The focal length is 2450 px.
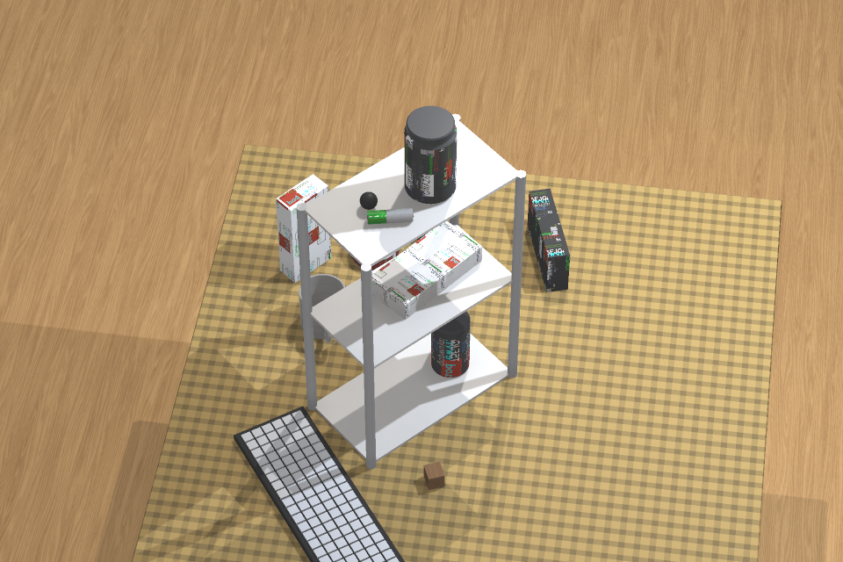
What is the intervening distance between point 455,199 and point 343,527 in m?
0.582

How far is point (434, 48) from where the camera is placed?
228.63 inches

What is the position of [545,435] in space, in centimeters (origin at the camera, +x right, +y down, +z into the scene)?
(20.9, 25.9, 412.4)

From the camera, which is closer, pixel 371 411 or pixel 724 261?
pixel 371 411

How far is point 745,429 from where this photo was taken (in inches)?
162.66

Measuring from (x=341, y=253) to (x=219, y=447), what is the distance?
47.7cm

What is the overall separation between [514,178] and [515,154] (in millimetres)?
1751

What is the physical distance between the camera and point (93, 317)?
17.246 ft

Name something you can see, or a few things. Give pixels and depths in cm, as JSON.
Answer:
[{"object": "jar", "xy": [430, 154], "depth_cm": 370.6}, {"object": "ball", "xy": [368, 200], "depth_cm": 376.7}]

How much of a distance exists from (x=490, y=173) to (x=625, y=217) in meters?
0.670

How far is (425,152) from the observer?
3.703 m

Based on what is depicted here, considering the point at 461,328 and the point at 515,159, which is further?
the point at 515,159

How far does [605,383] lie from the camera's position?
4198 mm

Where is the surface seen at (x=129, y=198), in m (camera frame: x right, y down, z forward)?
(-0.653, -0.186, 5.488)

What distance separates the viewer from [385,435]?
4116mm

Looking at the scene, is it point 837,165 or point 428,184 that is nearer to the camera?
point 428,184

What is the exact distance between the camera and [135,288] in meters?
5.311

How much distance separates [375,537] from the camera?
3965 millimetres
